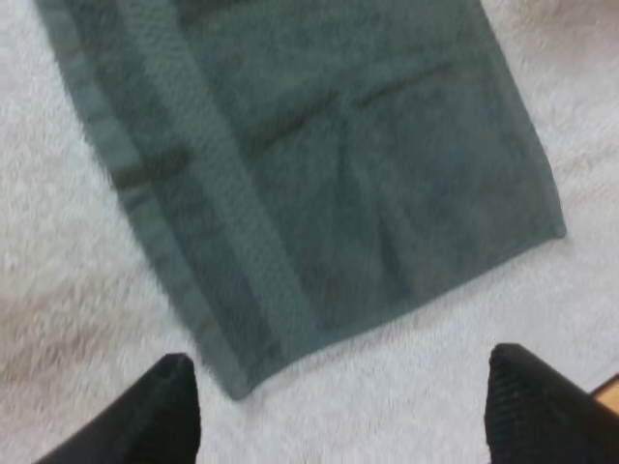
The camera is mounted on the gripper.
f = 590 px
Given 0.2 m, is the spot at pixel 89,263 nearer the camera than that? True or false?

False

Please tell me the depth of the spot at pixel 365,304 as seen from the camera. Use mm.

371

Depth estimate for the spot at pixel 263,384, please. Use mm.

343

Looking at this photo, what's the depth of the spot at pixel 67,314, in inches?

12.2

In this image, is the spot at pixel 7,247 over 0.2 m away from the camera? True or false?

True

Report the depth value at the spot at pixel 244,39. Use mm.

359

